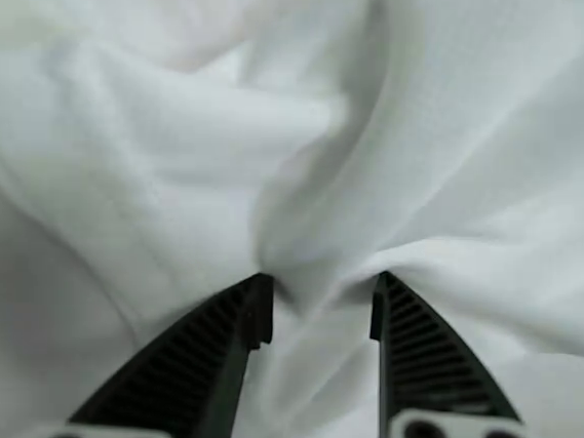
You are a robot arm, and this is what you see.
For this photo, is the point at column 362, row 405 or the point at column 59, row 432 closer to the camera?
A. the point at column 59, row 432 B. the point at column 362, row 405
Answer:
A.
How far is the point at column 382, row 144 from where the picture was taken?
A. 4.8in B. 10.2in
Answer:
A.
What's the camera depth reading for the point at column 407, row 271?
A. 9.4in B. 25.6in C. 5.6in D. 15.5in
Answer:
C.
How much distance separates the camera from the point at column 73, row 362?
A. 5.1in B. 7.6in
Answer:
A.
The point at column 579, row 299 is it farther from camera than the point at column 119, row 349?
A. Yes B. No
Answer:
A.
